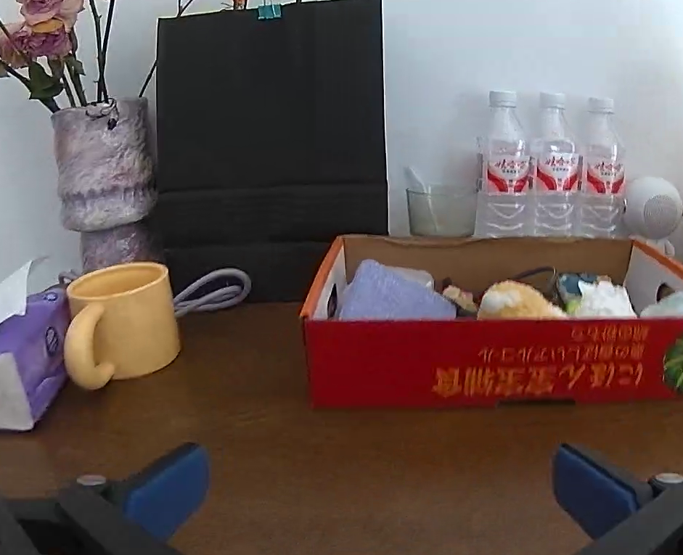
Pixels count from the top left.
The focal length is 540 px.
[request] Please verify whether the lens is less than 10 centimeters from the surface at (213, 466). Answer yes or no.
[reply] no
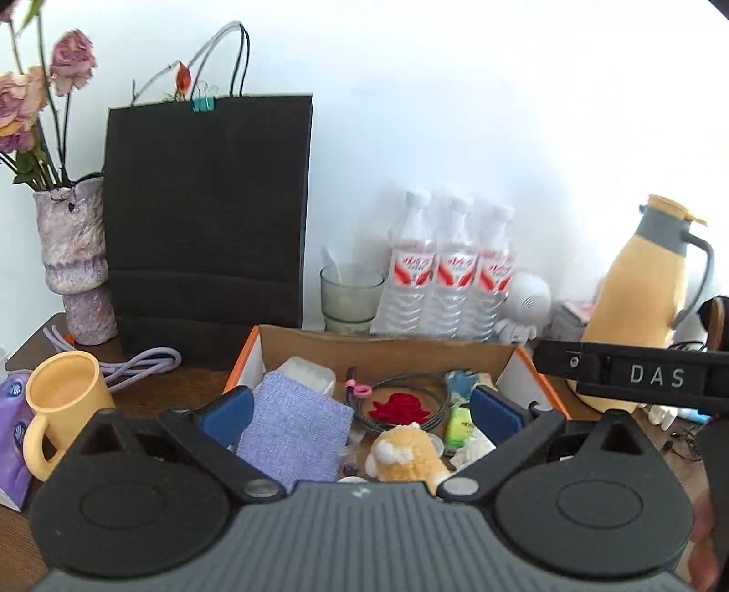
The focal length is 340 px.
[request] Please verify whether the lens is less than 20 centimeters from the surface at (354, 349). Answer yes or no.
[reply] no
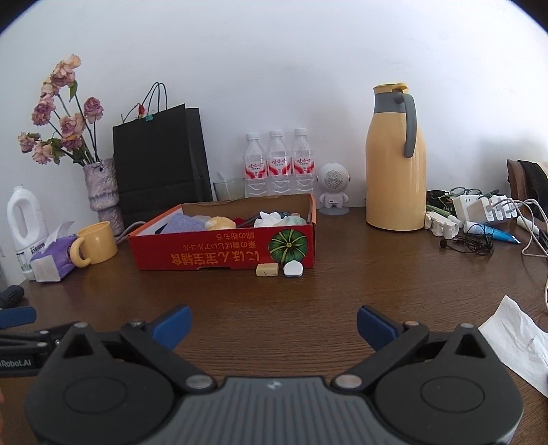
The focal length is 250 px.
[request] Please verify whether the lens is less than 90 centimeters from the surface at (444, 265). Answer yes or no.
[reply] yes
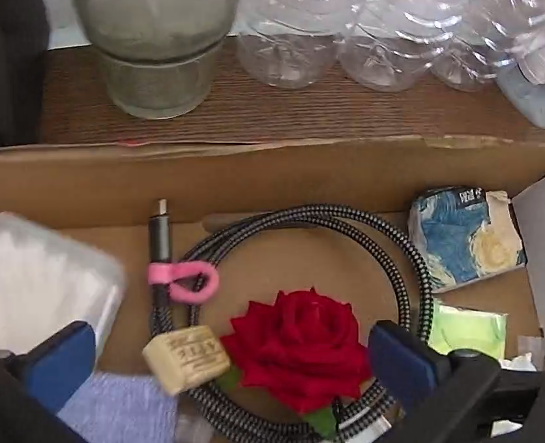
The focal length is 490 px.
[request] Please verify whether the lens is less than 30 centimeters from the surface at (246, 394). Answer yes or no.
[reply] yes
